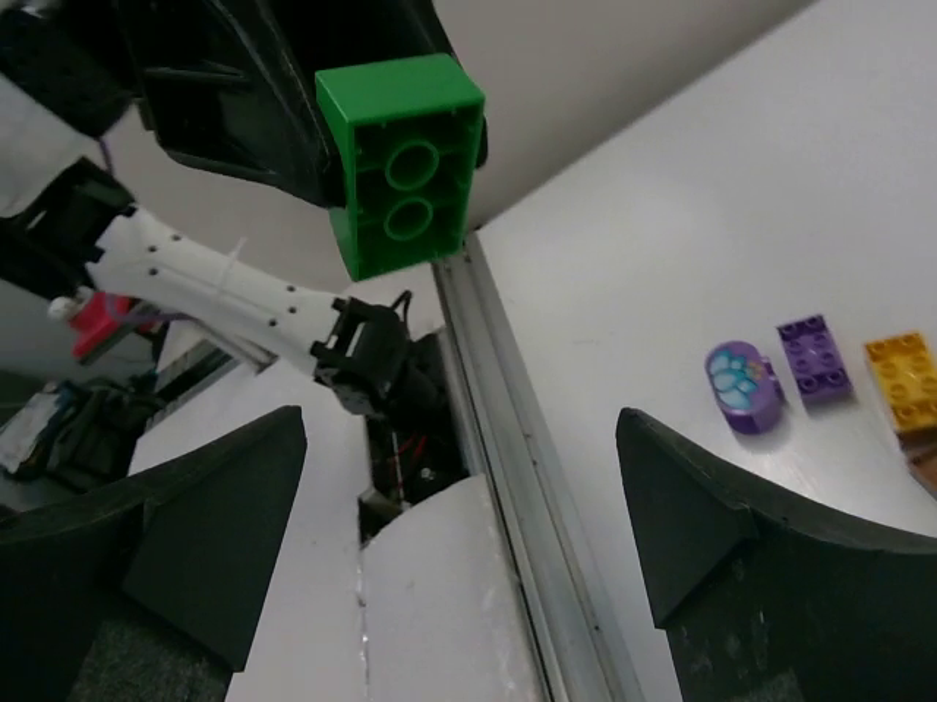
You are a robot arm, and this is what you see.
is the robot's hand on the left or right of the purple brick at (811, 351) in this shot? left
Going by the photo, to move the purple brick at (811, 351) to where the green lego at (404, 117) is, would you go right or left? left
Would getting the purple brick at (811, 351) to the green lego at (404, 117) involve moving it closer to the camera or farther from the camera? closer
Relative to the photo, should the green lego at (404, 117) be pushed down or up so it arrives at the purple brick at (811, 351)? down
